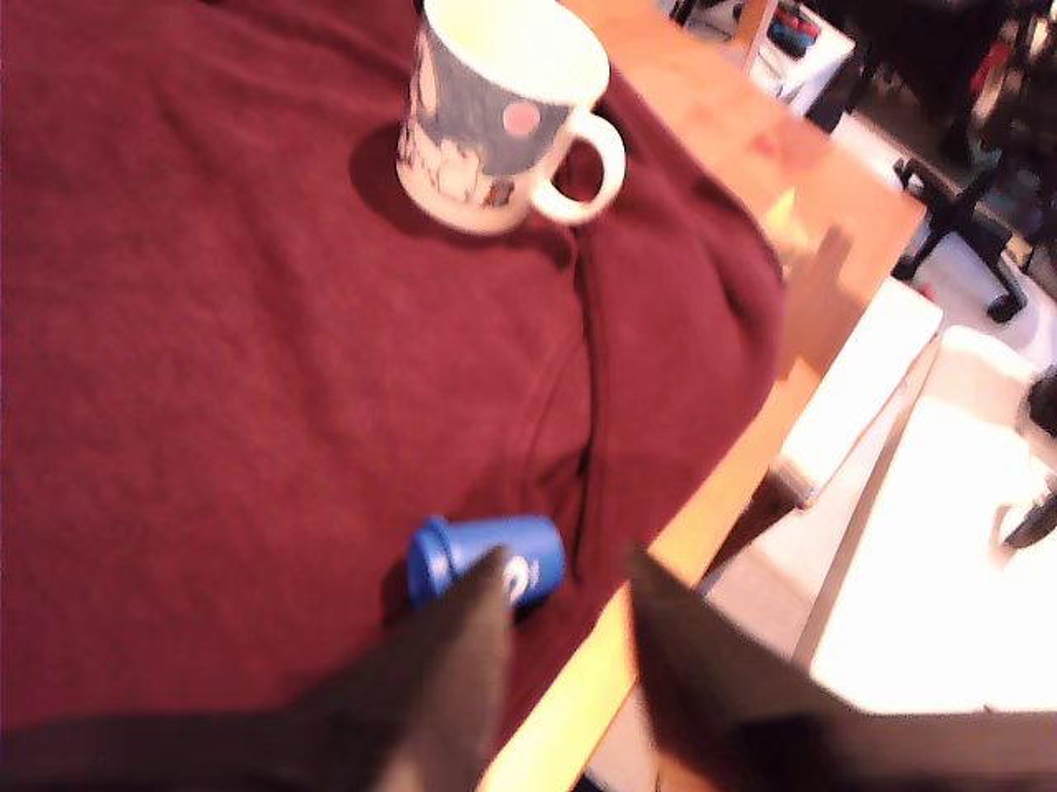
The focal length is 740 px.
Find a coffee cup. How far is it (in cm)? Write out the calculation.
Pixel: (496, 117)
Opposite edges: (405, 117), (593, 117)
Apparent span = 593 - 405 = 188 px
True span ≈ 8.3 cm
Depth = focal length * true span / apparent span = 740 * 8.3 / 188 = 32.7 cm
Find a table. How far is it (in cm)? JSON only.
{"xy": [199, 330], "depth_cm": 26.4}
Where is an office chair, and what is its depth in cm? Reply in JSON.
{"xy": [976, 215], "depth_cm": 233.2}
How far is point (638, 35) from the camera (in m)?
0.57
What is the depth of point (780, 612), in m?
1.28
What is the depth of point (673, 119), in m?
0.51
